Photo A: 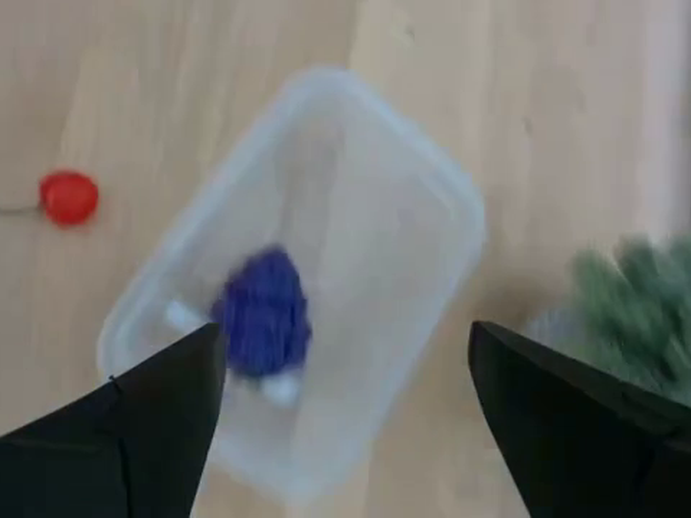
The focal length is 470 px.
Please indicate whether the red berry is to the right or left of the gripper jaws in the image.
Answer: left
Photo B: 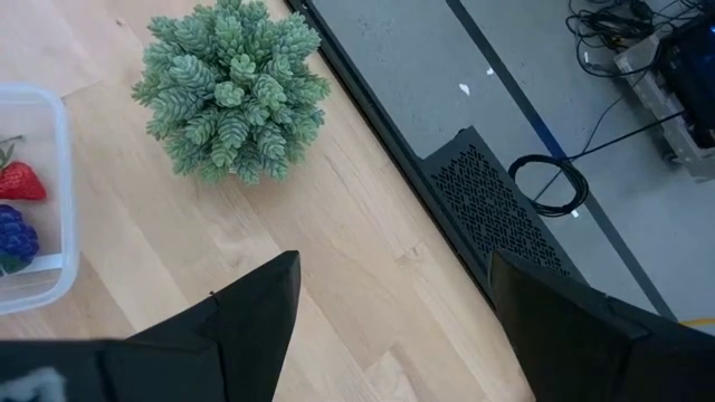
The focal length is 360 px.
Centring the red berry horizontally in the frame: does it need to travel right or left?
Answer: right
